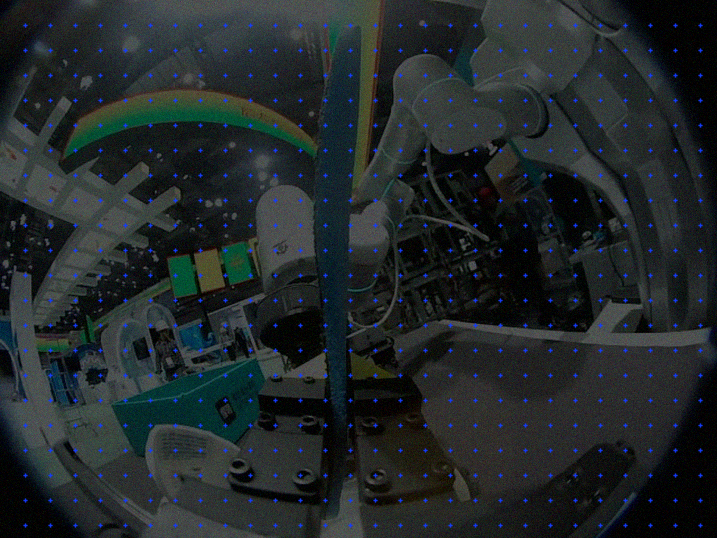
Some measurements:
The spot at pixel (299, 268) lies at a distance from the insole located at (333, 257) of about 192 mm.
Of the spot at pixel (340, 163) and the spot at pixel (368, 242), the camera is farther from the spot at pixel (368, 242).
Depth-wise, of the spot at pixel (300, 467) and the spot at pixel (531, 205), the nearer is the spot at pixel (300, 467).
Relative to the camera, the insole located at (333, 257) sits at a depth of 69 mm.
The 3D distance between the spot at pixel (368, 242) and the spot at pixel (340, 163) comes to 286 mm.
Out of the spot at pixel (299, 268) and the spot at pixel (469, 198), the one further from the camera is the spot at pixel (469, 198).
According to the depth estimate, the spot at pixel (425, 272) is 2338 mm from the camera.
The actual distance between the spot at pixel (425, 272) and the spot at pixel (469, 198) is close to 993 mm.
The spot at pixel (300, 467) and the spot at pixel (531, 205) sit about 2411 mm from each other.
